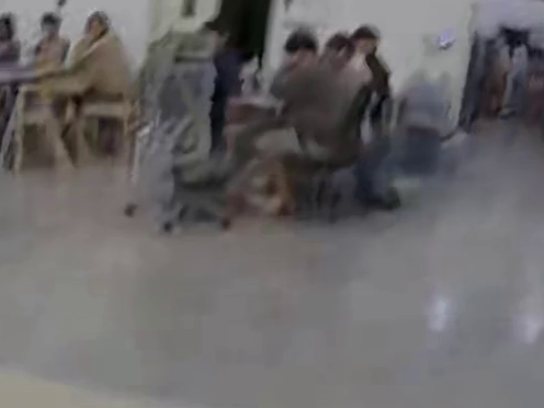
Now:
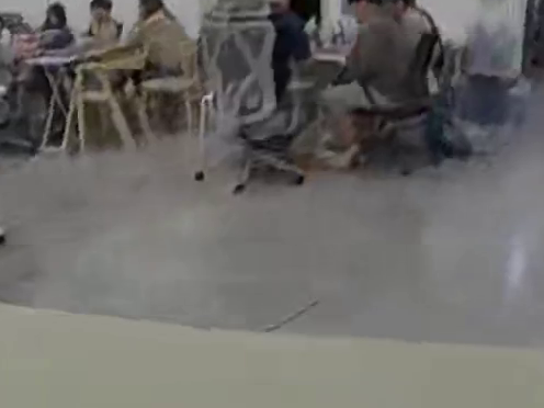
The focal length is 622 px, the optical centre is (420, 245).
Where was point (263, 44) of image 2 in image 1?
[203, 86]
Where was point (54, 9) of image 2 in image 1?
[4, 20]
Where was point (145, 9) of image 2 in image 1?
[92, 31]
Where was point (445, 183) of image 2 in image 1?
[371, 236]
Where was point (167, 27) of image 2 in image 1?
[112, 53]
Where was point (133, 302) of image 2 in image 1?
[56, 339]
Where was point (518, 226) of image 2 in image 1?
[437, 284]
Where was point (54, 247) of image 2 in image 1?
out of view
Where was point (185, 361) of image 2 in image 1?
out of view
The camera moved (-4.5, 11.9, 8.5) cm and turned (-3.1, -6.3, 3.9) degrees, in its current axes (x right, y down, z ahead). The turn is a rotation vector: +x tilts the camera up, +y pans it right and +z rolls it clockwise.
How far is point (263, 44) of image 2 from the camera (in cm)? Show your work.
Same point in image 1: (203, 86)
Lens distortion: too large to triangulate
Depth by eye ≈ 331.7 cm
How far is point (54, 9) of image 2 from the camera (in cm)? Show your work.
Same point in image 1: (4, 20)
Lens distortion: too large to triangulate
Depth by eye ≈ 564.2 cm
